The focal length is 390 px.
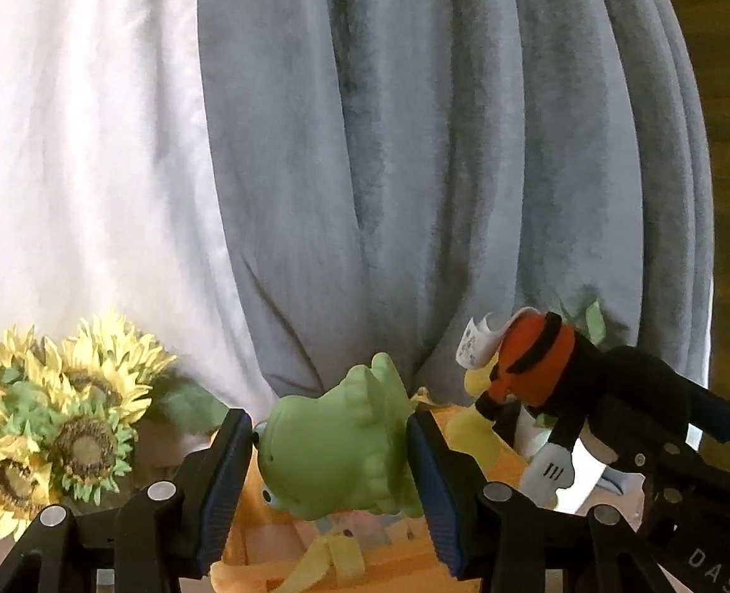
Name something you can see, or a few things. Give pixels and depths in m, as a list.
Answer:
- mouse plush (584, 384): 0.138 m
- sunflower bouquet (38, 428): 0.171 m
- green frog plush (333, 453): 0.098 m

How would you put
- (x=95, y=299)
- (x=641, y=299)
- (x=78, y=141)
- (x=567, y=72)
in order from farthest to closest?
1. (x=641, y=299)
2. (x=567, y=72)
3. (x=95, y=299)
4. (x=78, y=141)

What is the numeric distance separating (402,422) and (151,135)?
1.104 ft

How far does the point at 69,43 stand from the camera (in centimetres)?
24.6

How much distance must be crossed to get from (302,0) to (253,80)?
3.87 inches

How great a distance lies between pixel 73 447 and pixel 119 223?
222 millimetres

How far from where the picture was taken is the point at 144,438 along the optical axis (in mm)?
386

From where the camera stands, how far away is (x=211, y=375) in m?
0.392

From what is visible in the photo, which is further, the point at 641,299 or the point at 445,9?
the point at 641,299

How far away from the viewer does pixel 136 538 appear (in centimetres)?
5.0

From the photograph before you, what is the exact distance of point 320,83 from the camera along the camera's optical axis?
0.316 meters

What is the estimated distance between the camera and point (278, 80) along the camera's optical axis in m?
0.325

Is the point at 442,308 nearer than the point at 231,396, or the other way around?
the point at 231,396

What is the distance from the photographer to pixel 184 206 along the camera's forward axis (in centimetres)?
36.1

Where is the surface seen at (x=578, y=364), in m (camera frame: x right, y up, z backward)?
(0.089, -0.027, -0.140)

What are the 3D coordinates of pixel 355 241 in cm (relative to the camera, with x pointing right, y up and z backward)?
(-0.9, 5.4, -37.9)

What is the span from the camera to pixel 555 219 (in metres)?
0.441

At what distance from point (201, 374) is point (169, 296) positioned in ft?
0.314
